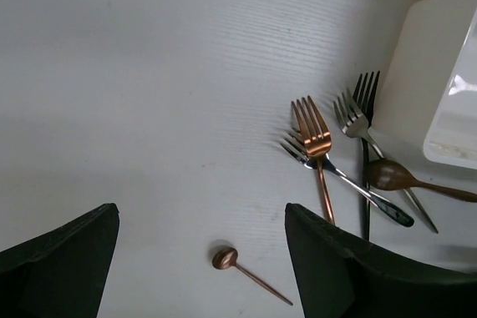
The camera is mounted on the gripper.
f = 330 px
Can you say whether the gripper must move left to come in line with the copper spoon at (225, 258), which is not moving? No
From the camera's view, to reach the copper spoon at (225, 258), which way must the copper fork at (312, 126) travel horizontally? Left
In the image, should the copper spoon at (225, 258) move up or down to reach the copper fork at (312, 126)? Up
